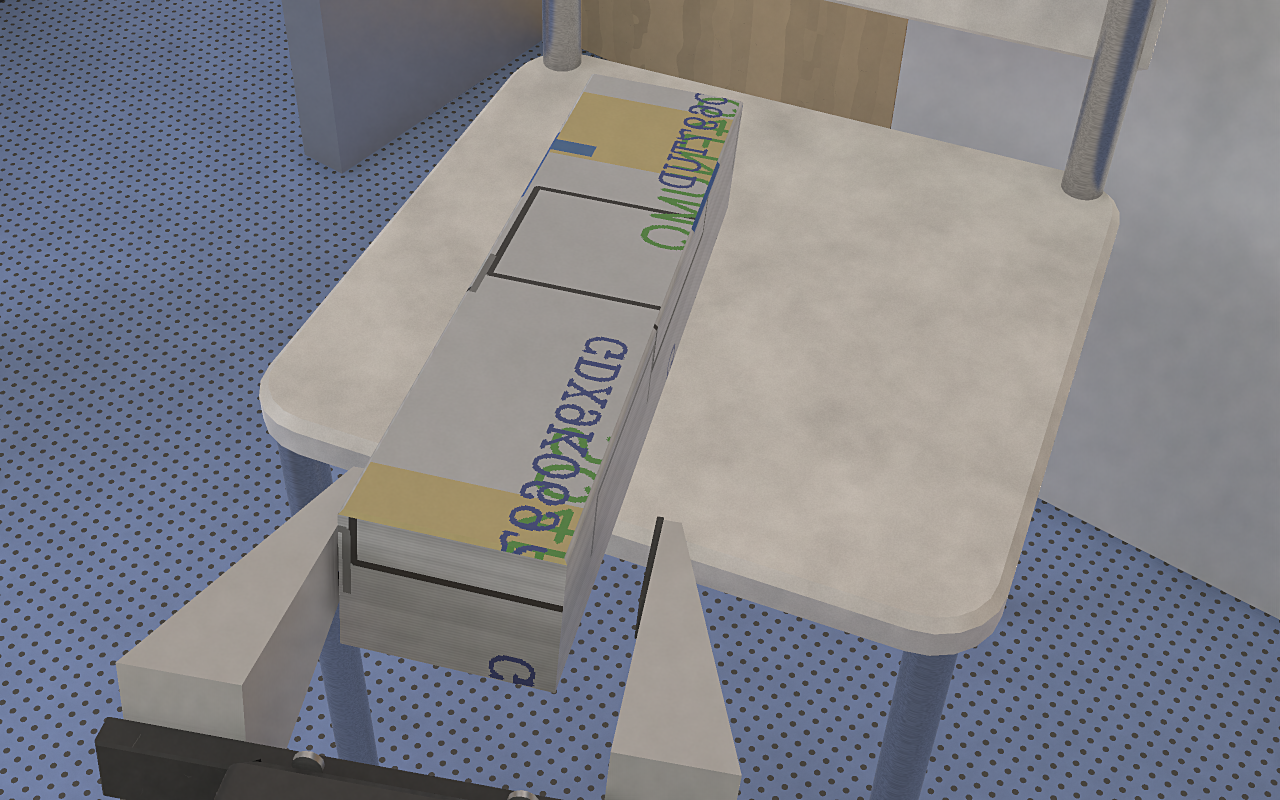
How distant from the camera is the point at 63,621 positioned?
4.484 feet

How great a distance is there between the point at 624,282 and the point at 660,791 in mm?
137

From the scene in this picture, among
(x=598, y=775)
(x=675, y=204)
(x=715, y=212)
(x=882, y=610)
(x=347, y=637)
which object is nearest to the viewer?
(x=347, y=637)

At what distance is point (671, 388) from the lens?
0.926 m

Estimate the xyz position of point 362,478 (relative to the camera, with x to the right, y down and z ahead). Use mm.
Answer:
(-51, 14, 293)

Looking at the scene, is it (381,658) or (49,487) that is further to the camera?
(49,487)

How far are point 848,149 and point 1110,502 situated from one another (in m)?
0.512

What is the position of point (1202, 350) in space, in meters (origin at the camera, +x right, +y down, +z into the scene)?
(0.450, -0.040, 1.284)

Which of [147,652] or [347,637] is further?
[347,637]

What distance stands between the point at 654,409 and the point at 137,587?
44.34 inches

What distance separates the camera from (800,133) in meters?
1.111

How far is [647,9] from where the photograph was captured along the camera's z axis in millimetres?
1911

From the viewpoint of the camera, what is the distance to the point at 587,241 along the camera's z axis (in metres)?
0.367

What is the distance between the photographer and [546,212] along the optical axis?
376 mm

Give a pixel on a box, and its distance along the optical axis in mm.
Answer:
(540, 394), 319 mm

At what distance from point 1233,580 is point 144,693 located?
129.9cm

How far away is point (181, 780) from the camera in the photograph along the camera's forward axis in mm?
255

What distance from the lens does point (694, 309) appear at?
976 millimetres
